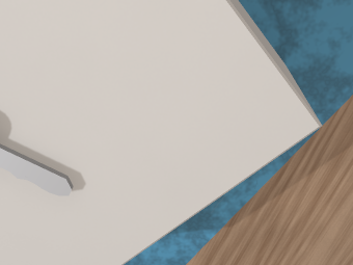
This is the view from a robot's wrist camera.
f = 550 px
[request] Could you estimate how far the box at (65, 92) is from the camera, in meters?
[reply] 0.16 meters
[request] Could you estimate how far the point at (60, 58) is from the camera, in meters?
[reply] 0.16 meters
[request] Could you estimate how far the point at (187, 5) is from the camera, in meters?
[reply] 0.15 meters
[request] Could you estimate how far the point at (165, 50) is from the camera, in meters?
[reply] 0.16 meters
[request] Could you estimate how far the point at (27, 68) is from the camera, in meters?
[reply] 0.16 meters
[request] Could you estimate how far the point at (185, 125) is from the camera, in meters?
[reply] 0.17 meters
